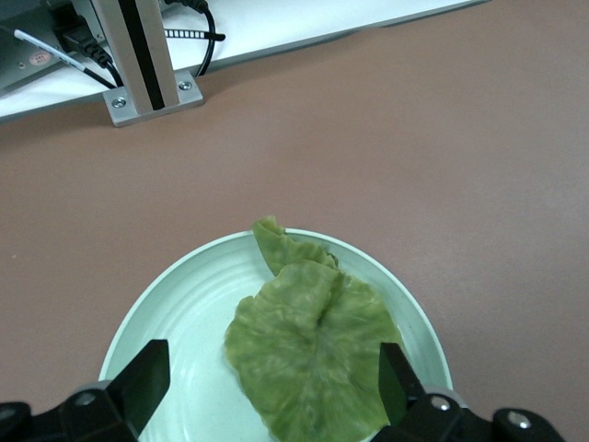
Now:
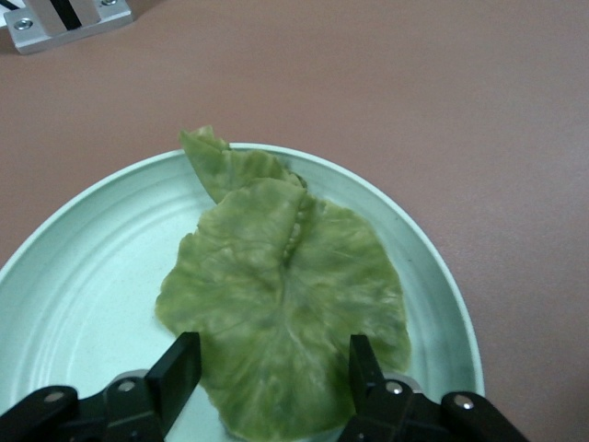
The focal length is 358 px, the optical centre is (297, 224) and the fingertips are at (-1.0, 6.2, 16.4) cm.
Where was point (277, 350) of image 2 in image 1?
[311, 387]
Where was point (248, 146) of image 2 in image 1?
[299, 232]
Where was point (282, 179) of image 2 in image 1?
[322, 261]
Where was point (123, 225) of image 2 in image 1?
[201, 282]
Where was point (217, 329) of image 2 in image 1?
[272, 369]
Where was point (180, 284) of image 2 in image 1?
[241, 333]
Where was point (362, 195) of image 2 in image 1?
[378, 275]
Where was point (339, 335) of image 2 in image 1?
[357, 377]
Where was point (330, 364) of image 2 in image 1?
[350, 398]
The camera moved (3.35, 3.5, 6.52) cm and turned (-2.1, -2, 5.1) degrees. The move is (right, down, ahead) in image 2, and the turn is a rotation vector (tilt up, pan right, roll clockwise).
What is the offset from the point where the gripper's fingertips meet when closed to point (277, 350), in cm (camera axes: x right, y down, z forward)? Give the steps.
Same point in image 1: (311, 387)
Lens distortion: small
Without the rotation = (311, 387) rotated by (2.1, 2, -5.1) degrees = (337, 369)
Shift in x = 337 - 277 = 60 px
Pixels from centre = 337 - 297 = 40 px
Depth = (focal length * move right - pixels from centre * move ahead) / shift = (358 * 3.35 - 40 * 6.52) / 60 = (1199.3 - 260.8) / 60 = 938.5 / 60 = 15.6 cm
Right of the camera = (x - centre x) * depth / focal length = (277 - 297) * 15.6 / 358 = -0.9 cm
Down from the camera = (y - centre y) * depth / focal length = (350 - 224) * 15.6 / 358 = 5.5 cm
From the fingertips = (right, down, depth) - fingertips = (-0.9, 5.5, 15.6) - (-1.0, 6.2, 16.4) = (0.1, -0.7, -0.8) cm
Between the fingers? yes
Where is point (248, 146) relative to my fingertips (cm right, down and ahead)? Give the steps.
Same point in image 1: (299, 232)
Lens distortion: small
Without the rotation = (299, 232) rotated by (2.1, 2, -5.1) degrees = (312, 218)
Shift in y = 218 - 146 = 72 px
Pixels from centre = 218 - 224 = -6 px
Depth = (focal length * move down - pixels from centre * move ahead) / shift = (358 * 3.5 - (-6) * 6.52) / 72 = (1253 - (-39.12)) / 72 = 1292.12 / 72 = 17.9 cm
Right of the camera = (x - centre x) * depth / focal length = (248 - 297) * 17.9 / 358 = -2.4 cm
Down from the camera = (y - centre y) * depth / focal length = (146 - 224) * 17.9 / 358 = -3.9 cm
From the fingertips = (right, down, depth) - fingertips = (-2.4, -3.9, 17.9) - (-1.0, 6.2, 16.4) = (-1.4, -10.1, 1.5) cm
Between the fingers? no
